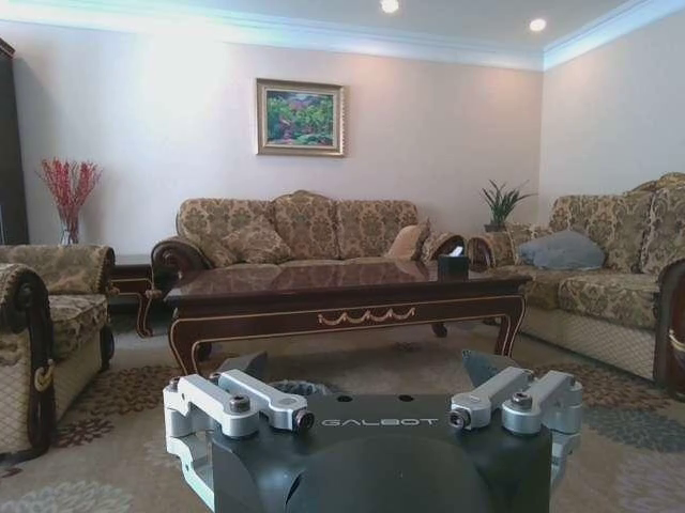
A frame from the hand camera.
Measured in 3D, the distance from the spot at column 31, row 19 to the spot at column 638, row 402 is 4.57 m.
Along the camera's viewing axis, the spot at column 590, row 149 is 3.87 m out.
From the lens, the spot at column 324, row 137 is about 3.84 m away.
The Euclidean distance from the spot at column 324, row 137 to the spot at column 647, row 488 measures 3.35 m.
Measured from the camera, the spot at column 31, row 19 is 3.16 m away.
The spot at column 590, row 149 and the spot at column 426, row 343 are 2.63 m apart.
